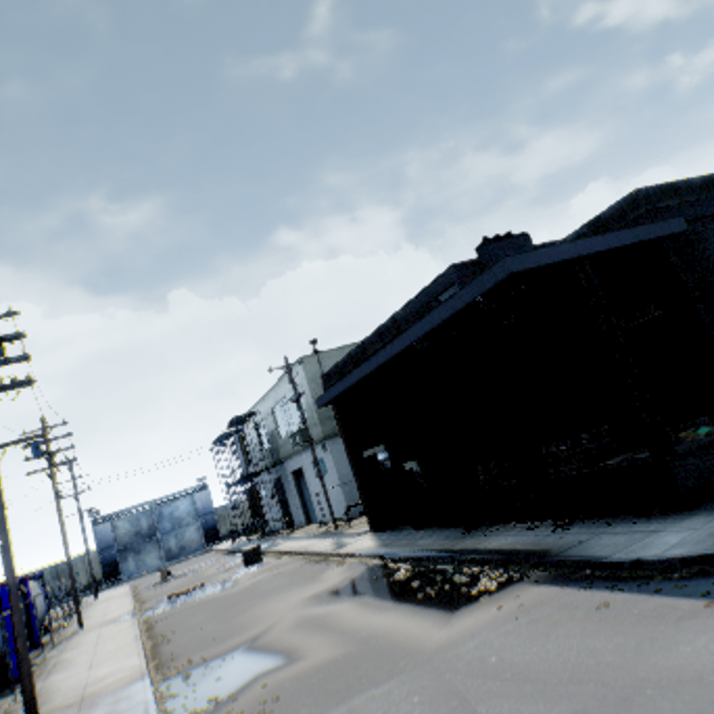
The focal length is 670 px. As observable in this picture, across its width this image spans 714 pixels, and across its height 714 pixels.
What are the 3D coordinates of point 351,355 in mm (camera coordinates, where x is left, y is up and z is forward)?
(237, 214, 27563)

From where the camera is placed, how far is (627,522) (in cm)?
1475

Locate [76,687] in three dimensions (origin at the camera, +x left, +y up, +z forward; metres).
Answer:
(7.04, -8.08, 18.08)

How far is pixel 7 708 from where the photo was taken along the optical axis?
60.8 feet

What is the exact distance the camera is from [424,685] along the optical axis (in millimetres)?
10061

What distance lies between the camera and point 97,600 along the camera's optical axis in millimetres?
49000

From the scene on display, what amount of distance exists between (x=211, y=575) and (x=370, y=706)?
104 ft

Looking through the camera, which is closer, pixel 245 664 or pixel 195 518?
pixel 245 664

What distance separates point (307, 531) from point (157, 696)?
3035 cm

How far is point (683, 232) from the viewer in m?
16.3

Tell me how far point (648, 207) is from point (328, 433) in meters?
27.3

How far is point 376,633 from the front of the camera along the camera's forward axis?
13.8 metres

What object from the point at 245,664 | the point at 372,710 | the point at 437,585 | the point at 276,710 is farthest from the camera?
the point at 437,585

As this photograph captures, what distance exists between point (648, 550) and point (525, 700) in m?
4.81

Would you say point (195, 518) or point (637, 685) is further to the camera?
point (195, 518)

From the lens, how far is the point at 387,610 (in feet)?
50.8

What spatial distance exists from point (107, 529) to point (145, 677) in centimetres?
5647

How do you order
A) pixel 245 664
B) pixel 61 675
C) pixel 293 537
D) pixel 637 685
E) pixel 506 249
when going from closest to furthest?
pixel 637 685 < pixel 245 664 < pixel 61 675 < pixel 506 249 < pixel 293 537

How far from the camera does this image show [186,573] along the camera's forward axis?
4830 cm

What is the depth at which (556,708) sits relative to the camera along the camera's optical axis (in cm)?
792

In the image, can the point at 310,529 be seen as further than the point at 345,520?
Yes

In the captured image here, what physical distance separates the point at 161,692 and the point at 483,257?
17.2m

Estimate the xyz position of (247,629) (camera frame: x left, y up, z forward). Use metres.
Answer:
(2.95, -7.07, 19.10)
